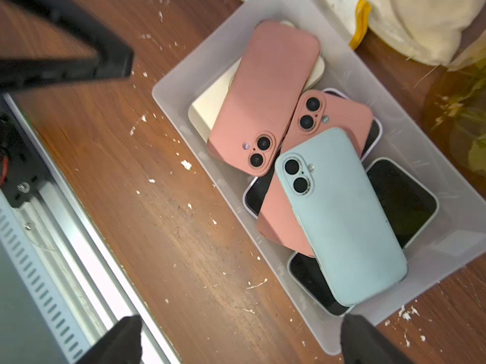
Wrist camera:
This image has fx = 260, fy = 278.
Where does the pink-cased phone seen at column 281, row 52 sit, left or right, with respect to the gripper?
right

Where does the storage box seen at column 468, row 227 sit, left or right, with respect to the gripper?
right

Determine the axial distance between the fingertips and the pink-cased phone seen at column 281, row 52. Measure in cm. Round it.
24

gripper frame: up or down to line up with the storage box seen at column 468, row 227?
down

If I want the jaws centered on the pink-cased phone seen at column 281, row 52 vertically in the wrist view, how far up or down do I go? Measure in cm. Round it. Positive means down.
-8

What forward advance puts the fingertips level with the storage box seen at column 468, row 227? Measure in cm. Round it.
14

